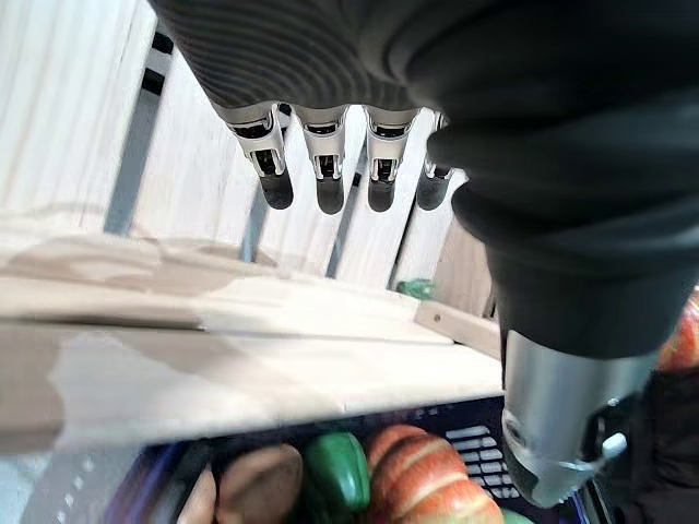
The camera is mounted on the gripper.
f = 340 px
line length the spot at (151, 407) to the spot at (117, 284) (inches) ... 3.2
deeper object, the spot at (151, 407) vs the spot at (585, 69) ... spot at (151, 407)
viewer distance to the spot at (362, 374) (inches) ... 5.6
